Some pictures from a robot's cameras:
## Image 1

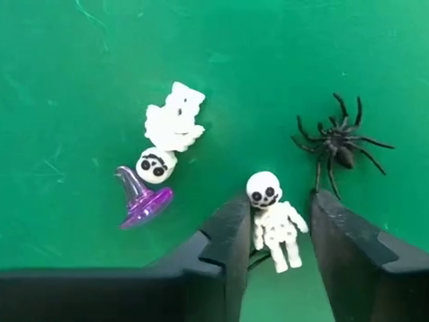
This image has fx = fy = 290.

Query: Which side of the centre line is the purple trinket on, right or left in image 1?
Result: left
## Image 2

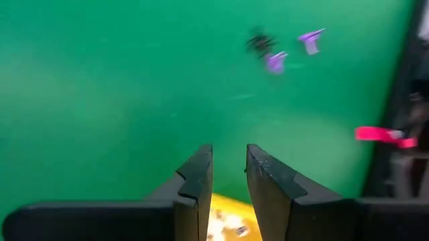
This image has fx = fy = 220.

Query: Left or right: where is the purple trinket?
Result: right
